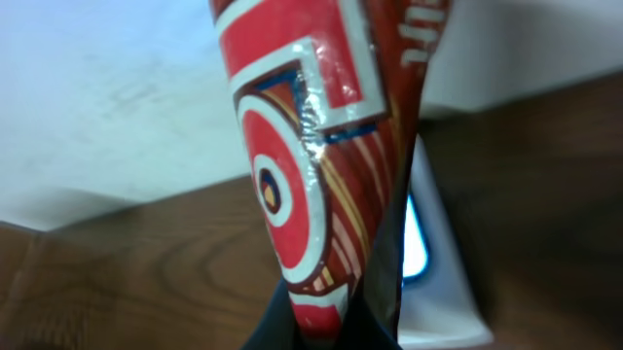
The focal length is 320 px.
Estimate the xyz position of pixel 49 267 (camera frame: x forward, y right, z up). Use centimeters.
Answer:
(56.9, -47.2, -17.1)

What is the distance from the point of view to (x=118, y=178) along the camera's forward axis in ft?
1.343

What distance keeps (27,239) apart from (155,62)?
26.17 inches

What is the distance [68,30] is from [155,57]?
0.055 m

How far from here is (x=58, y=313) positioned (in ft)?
1.537

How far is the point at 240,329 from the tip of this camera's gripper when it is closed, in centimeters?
20.7

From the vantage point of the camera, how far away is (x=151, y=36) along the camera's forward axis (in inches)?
8.21

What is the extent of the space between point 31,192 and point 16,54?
0.345m

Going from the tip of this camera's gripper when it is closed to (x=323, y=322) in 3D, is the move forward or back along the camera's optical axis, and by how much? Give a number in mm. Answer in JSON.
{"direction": "back", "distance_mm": 30}

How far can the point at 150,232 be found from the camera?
0.422 meters

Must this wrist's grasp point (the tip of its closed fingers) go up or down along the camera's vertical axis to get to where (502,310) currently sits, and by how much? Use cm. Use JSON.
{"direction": "down", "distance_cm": 4.3}

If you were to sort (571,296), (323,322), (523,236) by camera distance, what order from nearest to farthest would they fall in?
(323,322) → (571,296) → (523,236)

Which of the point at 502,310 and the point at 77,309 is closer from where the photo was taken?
the point at 502,310

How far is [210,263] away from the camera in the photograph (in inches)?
12.83

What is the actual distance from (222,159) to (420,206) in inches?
8.40

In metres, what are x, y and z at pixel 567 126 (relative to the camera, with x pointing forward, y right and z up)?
(0.201, 0.166, 0.030)

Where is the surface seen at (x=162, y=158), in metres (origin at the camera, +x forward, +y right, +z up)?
(0.352, -0.164, 0.017)

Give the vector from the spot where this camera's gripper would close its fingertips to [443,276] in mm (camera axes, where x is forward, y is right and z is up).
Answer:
(101, 84, -29)

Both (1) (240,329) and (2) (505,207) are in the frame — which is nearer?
(2) (505,207)

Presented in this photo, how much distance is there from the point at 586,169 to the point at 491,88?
0.244ft

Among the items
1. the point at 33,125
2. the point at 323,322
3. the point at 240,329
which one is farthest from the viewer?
the point at 33,125

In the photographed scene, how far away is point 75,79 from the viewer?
0.821 feet

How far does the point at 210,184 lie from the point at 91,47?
201 millimetres

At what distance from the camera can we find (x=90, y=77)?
0.810 ft

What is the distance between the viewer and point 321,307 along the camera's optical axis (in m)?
0.064

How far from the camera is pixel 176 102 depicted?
10.46 inches

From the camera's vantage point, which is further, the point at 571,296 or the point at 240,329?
the point at 240,329
